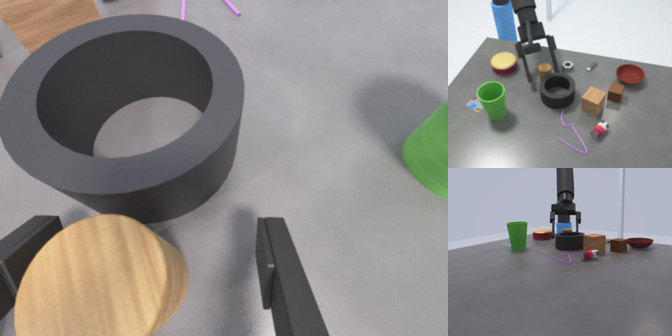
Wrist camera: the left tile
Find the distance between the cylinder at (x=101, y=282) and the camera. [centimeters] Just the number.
5.9
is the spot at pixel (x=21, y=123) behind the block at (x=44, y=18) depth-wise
nope
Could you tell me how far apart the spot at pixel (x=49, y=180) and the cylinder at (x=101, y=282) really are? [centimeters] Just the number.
4.3
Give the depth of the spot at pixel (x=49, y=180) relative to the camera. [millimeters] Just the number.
78
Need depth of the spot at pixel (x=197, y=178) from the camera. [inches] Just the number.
3.6
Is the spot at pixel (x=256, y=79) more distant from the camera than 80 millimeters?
yep
